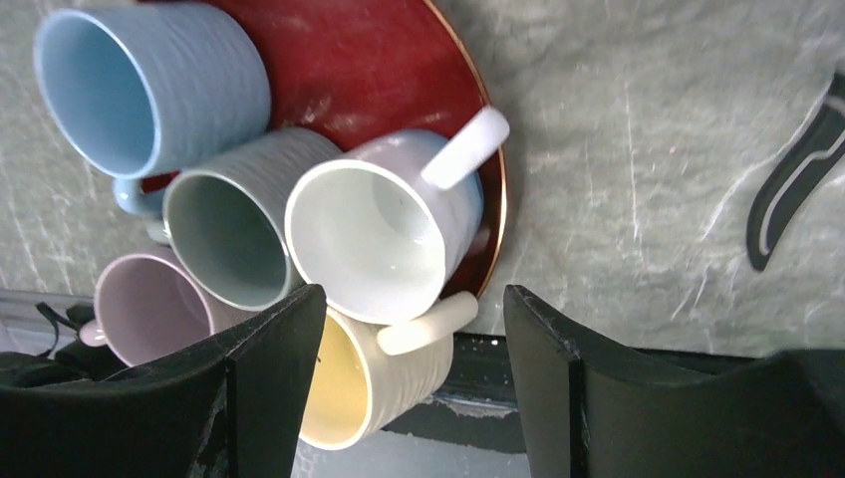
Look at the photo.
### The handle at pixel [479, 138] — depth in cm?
Maybe 18.1 cm.

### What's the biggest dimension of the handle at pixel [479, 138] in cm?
Maybe 4.2 cm.

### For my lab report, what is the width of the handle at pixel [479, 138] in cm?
roughly 1.6 cm

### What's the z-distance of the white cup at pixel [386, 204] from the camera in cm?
Estimated at 26.4 cm.

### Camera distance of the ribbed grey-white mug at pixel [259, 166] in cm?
Approximately 23.9 cm.

